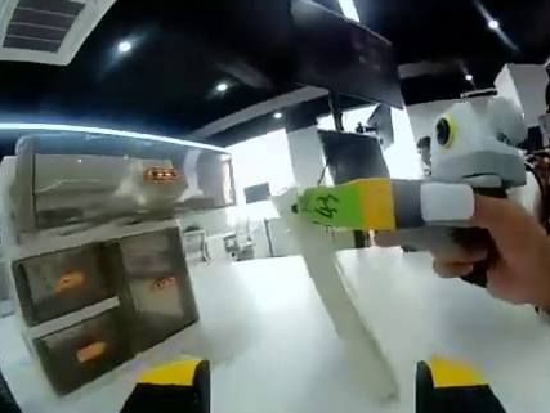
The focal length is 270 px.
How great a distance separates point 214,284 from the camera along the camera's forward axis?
610mm

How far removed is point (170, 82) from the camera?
124.32 inches

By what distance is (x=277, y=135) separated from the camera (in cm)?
499.7

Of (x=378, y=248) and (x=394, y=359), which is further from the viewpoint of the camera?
(x=378, y=248)

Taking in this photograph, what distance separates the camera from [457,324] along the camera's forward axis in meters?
0.192

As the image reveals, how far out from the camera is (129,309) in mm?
251

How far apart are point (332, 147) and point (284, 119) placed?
4160 mm

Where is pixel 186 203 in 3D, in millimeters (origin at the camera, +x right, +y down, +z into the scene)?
(-78, -3, 230)

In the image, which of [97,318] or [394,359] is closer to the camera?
[394,359]

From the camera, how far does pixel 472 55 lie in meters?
2.574

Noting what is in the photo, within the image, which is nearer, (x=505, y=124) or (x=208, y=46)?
(x=505, y=124)

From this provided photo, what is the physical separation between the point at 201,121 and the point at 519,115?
15.832ft

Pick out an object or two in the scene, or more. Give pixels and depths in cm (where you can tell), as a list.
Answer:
- white plate (334, 281): 13.4 cm
- drawers (76, 281)

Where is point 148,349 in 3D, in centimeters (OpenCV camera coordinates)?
(-15.1, 15.7, 25.7)

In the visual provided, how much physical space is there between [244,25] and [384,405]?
3.121 m

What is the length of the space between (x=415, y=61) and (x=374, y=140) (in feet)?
9.796

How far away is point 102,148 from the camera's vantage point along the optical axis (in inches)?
6.16

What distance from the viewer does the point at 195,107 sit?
3.987 metres
